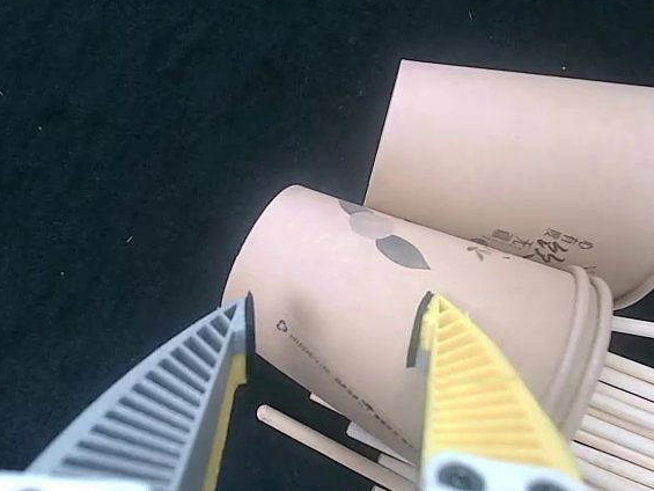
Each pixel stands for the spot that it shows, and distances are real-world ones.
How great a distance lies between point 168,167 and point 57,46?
68 millimetres

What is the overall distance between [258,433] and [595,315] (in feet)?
0.38

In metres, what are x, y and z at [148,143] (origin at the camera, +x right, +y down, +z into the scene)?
(-0.070, -0.040, 0.203)

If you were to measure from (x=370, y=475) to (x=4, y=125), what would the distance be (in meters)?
0.19

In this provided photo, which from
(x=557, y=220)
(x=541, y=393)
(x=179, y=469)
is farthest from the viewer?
(x=557, y=220)

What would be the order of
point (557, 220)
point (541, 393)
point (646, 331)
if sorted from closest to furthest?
1. point (541, 393)
2. point (557, 220)
3. point (646, 331)

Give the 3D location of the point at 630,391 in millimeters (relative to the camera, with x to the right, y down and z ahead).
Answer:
(110, 53, 198)

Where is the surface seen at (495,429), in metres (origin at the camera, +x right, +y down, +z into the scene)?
(0.028, 0.031, 0.090)

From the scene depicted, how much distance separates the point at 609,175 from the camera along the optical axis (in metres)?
0.15

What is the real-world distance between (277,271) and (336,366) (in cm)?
2.9

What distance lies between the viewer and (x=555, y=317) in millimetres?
132

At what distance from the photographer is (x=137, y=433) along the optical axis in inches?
3.29

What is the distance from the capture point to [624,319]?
0.663ft

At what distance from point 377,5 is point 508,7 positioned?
0.06m

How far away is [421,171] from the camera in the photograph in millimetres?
162

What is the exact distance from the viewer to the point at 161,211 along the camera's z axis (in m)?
0.20

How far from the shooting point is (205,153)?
0.20 metres

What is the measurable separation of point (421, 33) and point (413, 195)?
0.09 m

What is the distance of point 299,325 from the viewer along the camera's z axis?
0.14 metres

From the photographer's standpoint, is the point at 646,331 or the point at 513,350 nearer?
the point at 513,350

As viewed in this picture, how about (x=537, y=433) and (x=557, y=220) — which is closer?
(x=537, y=433)

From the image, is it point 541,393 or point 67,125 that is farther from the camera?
point 67,125

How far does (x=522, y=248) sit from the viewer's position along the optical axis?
16.5 cm
